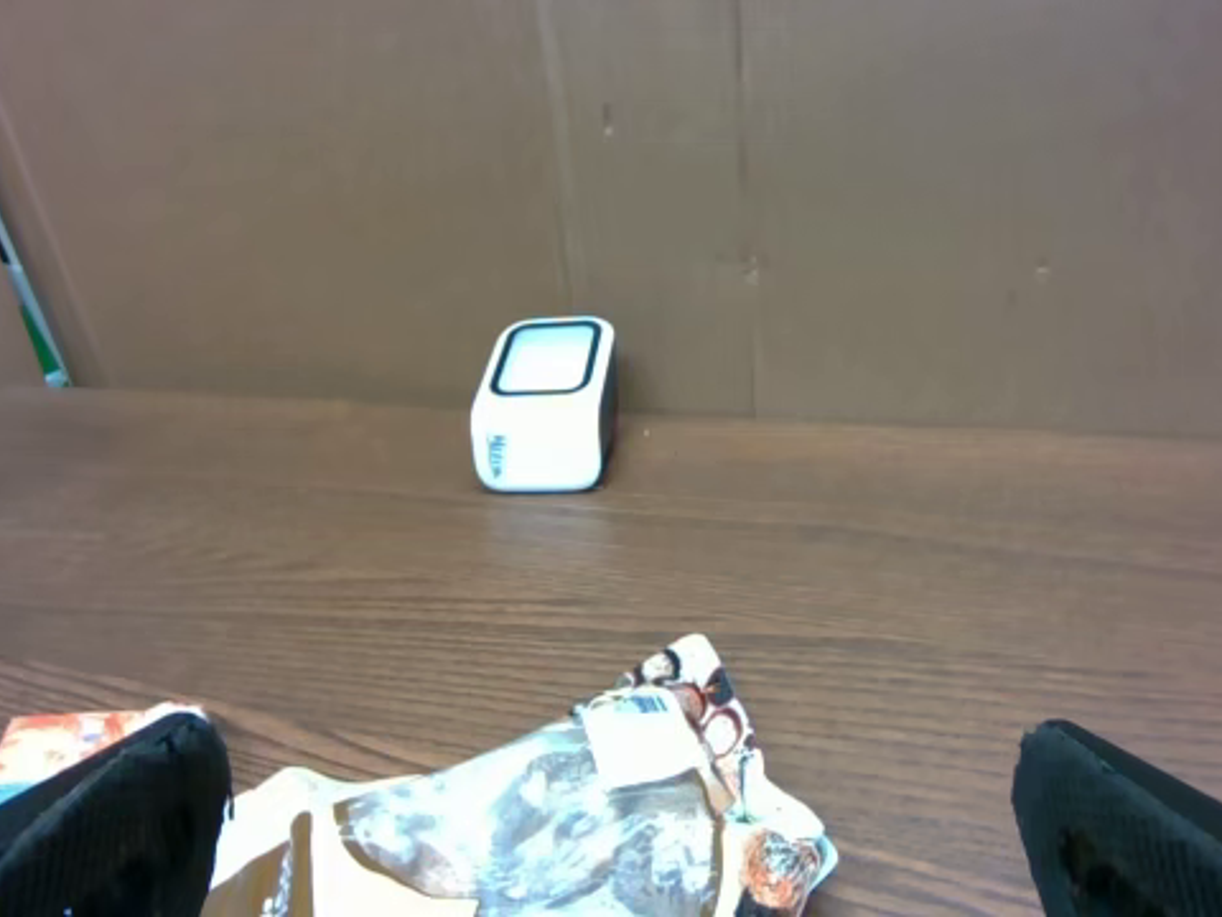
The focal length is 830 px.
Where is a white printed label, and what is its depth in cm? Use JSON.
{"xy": [642, 737], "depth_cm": 30.9}
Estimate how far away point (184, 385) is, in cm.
92.1
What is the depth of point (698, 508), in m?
0.528
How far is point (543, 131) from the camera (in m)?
0.618
